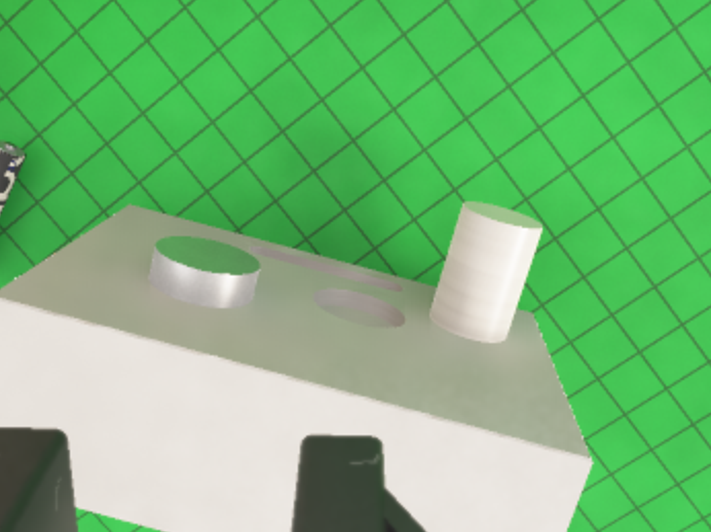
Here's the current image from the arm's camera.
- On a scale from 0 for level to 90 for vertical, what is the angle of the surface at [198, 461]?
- ~0 degrees.
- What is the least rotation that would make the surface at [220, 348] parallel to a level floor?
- ~89 degrees.
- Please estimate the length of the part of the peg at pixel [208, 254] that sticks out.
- ~0.8cm.
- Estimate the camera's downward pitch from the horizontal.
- ~74 degrees.
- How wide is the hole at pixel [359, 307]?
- ~2.5cm.
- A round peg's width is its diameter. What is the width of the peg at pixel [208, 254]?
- ~2.6cm.
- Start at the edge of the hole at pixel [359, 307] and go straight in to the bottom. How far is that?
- ~0.5cm.
